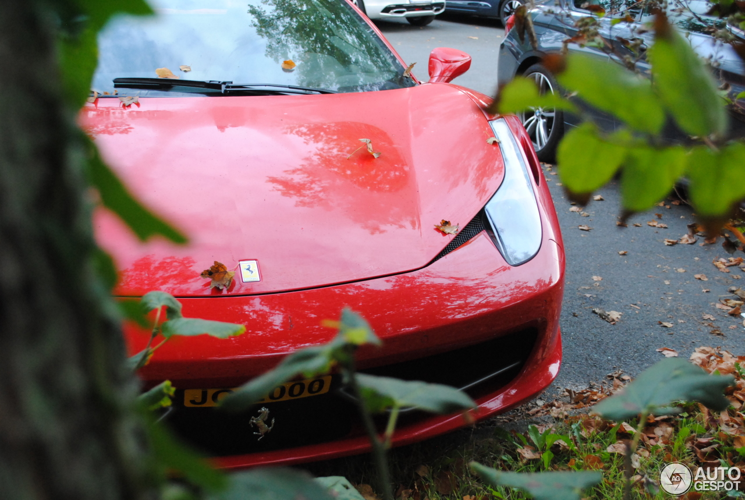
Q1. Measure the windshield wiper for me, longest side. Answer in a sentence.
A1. That's around 0.93 metres.

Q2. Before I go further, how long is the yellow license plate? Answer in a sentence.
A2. I'd guess 0.43 metres.

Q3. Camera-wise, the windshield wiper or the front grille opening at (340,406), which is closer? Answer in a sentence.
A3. The front grille opening is nearer.

